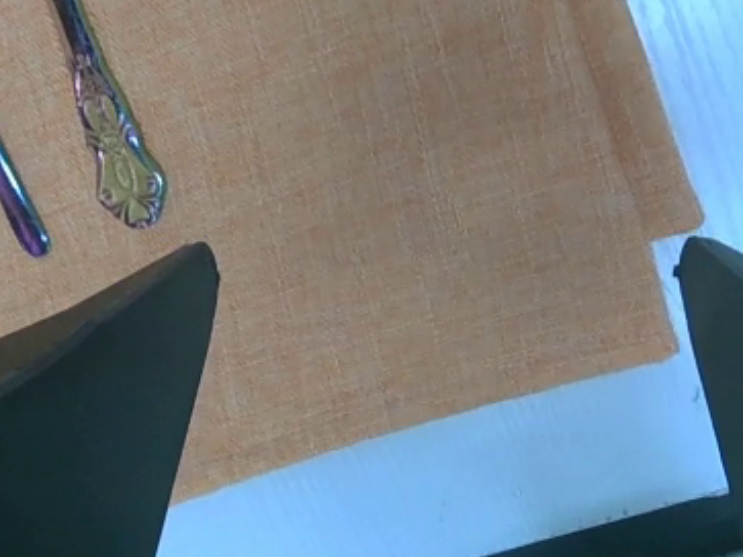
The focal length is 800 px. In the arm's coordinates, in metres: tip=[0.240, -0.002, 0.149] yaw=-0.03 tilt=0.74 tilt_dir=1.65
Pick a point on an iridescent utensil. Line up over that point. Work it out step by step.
Iridescent utensil: at (129, 185)
Spot straight below the gripper: (489, 161)
Error right in the picture ≈ -0.133 m
Error up in the picture ≈ -0.010 m
Picture right, in the arm's axes = (cos(yaw), sin(yaw)) = (cos(-0.03), sin(-0.03)) = (1.000, -0.030)
Picture up, in the arm's axes = (-sin(yaw), cos(yaw)) = (0.030, 1.000)
Move = error right × picture right + error up × picture up = -0.133 × (1.000, -0.030) + (-0.010) × (0.030, 1.000) = (-0.133, -0.006) m
Target = tip + move = (0.240, -0.002) + (-0.133, -0.006) = (0.107, -0.008) m
Length of the move = √((-0.133)² + (-0.006)²) = 0.133 m
Lined up already (within 0.02 m)? 0.133 ≥ 0.02, so no
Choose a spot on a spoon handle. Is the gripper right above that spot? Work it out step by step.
Spoon handle: at (3, 175)
Spot straight below the gripper: (489, 161)
Error right in the picture ≈ -0.184 m
Error up in the picture ≈ -0.008 m
Picture right, in the arm's axes = (cos(yaw), sin(yaw)) = (cos(-0.03), sin(-0.03)) = (1.000, -0.030)
Picture up, in the arm's axes = (-sin(yaw), cos(yaw)) = (0.030, 1.000)
Move = error right × picture right + error up × picture up = -0.184 × (1.000, -0.030) + (-0.008) × (0.030, 1.000) = (-0.184, -0.002) m
Target = tip + move = (0.240, -0.002) + (-0.184, -0.002) = (0.056, -0.004) m
Length of the move = √((-0.184)² + (-0.002)²) = 0.184 m
Lined up (within 0.02 m)? 0.184 ≥ 0.02, so no
